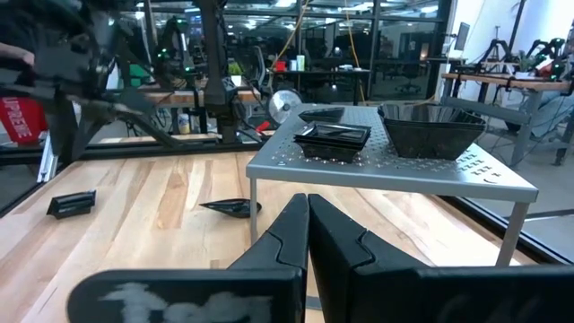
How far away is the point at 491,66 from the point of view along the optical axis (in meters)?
2.673

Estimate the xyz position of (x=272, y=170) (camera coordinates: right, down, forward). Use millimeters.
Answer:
(-12, 6, 253)

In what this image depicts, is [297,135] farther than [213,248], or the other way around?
[213,248]

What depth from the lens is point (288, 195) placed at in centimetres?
53.2

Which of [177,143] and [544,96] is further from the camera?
[544,96]

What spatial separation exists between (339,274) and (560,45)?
130.90 inches

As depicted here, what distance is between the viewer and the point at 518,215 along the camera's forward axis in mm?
226

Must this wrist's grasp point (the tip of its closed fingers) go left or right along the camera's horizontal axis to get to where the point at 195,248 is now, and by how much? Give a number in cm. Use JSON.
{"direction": "left", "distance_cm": 13.2}

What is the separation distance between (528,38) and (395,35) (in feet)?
4.271

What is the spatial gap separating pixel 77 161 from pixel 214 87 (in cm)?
36.6

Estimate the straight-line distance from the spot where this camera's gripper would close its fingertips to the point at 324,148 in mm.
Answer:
161

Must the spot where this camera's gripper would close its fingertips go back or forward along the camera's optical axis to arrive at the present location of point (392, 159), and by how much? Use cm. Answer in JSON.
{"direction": "forward", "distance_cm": 16.0}

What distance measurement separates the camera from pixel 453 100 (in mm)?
3254

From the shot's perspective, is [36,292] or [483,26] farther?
[483,26]

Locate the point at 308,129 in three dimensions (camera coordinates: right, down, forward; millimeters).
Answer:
(22, -32, 283)

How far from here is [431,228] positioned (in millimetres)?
434

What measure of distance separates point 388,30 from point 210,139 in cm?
333.8

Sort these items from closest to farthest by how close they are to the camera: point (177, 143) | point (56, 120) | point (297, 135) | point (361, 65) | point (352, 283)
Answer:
point (352, 283), point (297, 135), point (56, 120), point (177, 143), point (361, 65)

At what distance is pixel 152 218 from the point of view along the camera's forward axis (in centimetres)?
45.3

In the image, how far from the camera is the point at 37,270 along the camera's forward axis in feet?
1.126

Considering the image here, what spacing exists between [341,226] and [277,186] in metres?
0.490

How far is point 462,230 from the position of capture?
43.0 centimetres

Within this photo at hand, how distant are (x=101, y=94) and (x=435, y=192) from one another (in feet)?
1.353

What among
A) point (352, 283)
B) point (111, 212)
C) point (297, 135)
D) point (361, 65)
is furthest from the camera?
point (361, 65)

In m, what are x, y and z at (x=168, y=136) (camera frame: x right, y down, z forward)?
(-0.292, -0.064, 0.720)

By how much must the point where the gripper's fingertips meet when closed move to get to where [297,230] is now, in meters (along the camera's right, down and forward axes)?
(-0.007, -0.001, -0.033)

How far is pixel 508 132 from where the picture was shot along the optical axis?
295.9 centimetres
